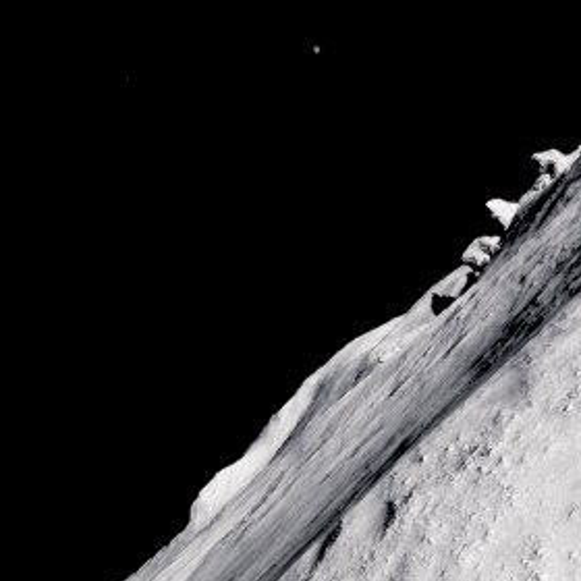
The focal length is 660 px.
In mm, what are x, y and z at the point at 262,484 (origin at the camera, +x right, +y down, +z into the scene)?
(-1065, 8061, 26872)

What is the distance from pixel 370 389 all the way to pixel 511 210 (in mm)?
39883

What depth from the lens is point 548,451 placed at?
19.4ft

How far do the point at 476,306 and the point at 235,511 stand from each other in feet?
40.7

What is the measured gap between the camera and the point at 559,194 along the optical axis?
1414 inches

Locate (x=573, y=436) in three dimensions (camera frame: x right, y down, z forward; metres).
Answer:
(2.69, 1.38, 5.85)

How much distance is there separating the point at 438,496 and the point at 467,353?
1022 cm

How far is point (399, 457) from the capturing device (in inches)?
354

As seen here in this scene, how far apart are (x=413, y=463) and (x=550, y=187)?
39.3 metres

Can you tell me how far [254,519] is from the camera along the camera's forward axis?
22019mm

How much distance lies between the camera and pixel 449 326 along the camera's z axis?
966 inches

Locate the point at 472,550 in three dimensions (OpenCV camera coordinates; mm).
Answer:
(1587, 2278, 5383)

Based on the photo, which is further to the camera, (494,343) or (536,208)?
(536,208)

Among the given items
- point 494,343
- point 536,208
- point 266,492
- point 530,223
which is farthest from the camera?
point 536,208

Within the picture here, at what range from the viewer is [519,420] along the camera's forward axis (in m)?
6.79

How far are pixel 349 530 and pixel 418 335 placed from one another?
80.5 feet

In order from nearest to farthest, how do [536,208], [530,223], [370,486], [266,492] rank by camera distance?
[370,486]
[266,492]
[530,223]
[536,208]

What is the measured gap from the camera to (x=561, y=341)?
26.1 feet

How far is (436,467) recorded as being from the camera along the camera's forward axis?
7103 millimetres

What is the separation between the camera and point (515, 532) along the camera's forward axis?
521cm

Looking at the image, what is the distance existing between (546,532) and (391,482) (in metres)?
2.78

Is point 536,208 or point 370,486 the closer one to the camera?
point 370,486

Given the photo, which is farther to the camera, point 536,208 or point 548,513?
point 536,208
